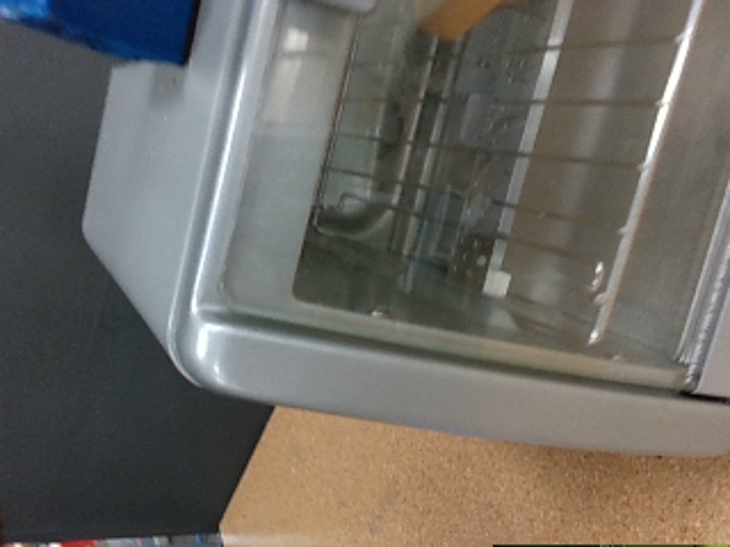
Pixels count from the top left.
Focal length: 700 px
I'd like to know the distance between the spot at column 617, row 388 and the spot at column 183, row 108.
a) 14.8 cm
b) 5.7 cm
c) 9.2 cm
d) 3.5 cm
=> a)
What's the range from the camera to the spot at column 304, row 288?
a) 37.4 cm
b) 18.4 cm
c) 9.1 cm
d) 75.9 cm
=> b)
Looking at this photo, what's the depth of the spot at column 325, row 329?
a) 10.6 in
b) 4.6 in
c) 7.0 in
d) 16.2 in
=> c)
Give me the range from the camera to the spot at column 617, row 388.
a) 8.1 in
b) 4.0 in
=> a)
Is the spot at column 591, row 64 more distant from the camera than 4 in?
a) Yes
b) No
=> a)
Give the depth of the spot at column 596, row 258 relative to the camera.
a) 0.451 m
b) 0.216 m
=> b)
